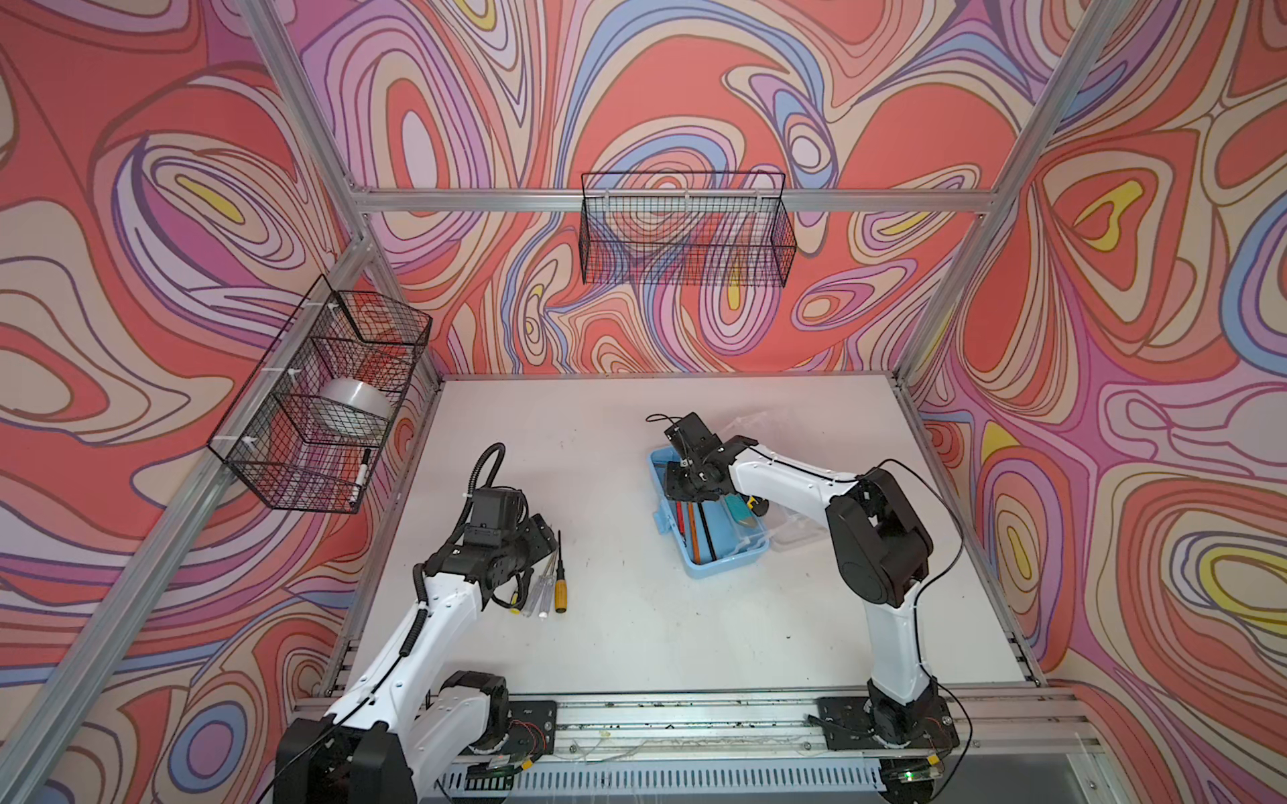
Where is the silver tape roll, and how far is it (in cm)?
(352, 408), 71.2 cm
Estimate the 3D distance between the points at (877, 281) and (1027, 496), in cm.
52.5
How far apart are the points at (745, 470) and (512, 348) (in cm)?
75.9
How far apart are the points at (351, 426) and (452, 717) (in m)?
0.434
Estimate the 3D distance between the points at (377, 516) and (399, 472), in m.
0.119
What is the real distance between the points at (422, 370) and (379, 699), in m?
0.929
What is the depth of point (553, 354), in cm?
123.5
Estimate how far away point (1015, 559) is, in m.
0.900
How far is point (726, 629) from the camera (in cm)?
85.1
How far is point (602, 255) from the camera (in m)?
1.042
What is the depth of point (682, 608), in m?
0.874
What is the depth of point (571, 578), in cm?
90.7
